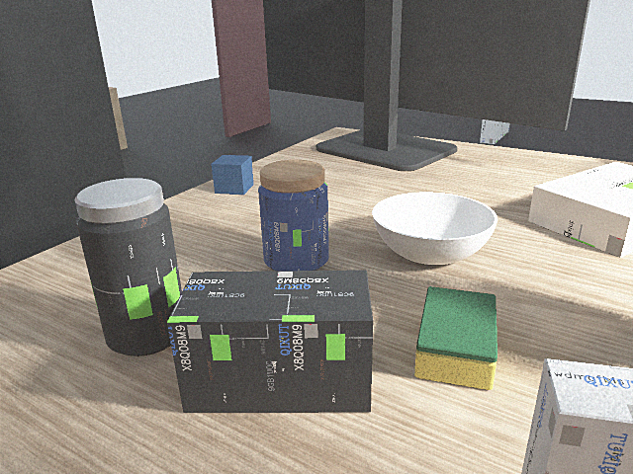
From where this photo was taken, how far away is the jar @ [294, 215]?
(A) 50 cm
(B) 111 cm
(A)
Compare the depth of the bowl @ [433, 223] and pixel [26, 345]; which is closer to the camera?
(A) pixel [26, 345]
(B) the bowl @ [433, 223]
(A)
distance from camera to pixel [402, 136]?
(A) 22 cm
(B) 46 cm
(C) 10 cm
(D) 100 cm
(D)
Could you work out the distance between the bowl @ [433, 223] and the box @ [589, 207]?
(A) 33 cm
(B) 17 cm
(B)
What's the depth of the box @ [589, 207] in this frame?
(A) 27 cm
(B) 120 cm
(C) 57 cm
(C)
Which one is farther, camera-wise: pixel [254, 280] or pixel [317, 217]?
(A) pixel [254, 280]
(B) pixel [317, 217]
(B)
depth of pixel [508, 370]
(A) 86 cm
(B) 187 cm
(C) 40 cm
(C)
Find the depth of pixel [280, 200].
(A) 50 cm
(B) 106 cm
(A)
